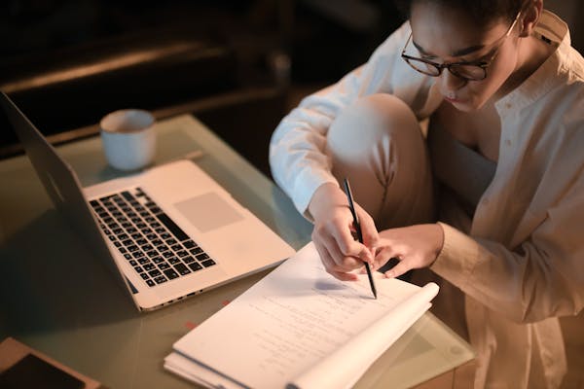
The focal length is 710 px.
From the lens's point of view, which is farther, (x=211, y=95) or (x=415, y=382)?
(x=211, y=95)

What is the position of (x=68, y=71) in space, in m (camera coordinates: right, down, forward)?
(-0.52, -0.29, 1.65)

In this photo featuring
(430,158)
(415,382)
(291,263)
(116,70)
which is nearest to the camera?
(415,382)

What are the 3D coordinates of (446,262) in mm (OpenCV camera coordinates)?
(241, 106, 1108)

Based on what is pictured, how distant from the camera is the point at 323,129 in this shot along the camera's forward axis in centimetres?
132

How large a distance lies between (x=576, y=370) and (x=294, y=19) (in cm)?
226

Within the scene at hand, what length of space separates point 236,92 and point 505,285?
3.18 ft

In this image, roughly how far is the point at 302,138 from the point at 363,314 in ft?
1.39

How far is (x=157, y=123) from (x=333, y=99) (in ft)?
1.38

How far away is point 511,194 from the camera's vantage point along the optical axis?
117cm

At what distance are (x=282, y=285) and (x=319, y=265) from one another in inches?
2.7

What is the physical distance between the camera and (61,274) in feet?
3.57

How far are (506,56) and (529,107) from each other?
0.46ft

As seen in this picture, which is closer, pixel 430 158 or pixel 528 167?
pixel 528 167

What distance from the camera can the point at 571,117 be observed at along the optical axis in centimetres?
106

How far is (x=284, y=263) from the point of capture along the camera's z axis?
106 centimetres

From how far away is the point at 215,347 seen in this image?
90 centimetres

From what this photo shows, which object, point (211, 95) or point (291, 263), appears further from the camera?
point (211, 95)

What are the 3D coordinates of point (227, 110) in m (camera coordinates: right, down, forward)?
(-0.17, -0.22, 1.82)

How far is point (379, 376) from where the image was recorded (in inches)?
35.3

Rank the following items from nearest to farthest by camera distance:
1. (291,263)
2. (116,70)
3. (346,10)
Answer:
(291,263) < (116,70) < (346,10)

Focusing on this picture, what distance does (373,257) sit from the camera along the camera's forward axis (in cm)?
100

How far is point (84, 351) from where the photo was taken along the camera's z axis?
0.95 metres
